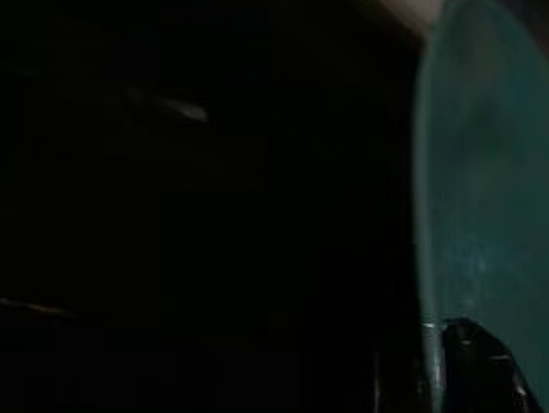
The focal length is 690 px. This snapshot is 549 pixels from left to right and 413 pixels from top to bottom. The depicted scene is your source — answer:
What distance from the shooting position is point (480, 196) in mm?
168

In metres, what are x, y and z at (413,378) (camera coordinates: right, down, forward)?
(0.017, 0.021, 0.081)

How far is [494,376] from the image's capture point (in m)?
0.08

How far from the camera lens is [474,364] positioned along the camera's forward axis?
0.269 feet

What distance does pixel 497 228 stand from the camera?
17.4 centimetres

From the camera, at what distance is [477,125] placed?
16.7 cm

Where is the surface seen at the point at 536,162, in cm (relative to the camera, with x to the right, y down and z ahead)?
(7.8, -1.4, 19.5)

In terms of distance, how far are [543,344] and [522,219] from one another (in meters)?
0.04

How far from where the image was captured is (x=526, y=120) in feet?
0.63

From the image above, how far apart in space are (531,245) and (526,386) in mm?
116

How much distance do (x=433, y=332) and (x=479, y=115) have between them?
0.302 feet

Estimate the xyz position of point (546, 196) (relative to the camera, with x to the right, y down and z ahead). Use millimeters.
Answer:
(83, -4, 198)

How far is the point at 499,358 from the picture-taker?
0.273 ft

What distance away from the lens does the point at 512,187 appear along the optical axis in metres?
0.18

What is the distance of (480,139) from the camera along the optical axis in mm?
168
